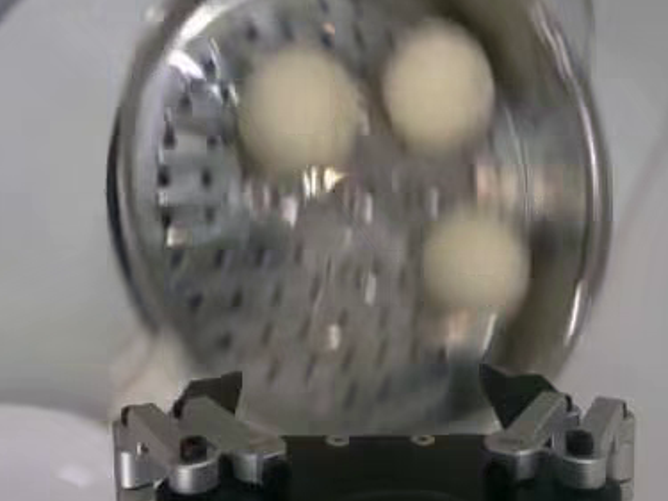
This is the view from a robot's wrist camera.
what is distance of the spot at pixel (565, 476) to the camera approximately 0.150 m
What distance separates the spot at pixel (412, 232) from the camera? approximately 0.386 m
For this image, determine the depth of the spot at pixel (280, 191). approximately 0.358 m
